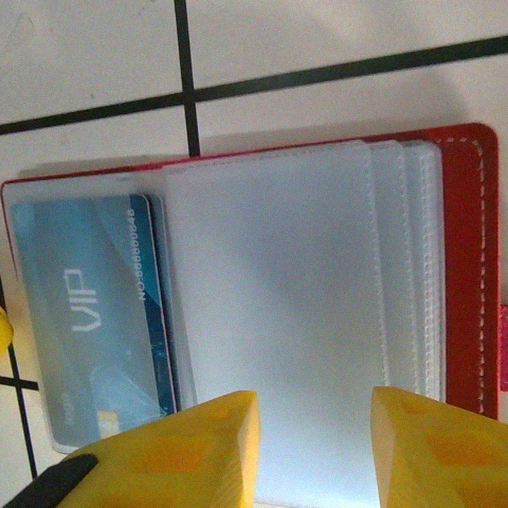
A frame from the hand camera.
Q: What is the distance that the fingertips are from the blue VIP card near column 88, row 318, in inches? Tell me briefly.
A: 3.2 inches from the fingertips.
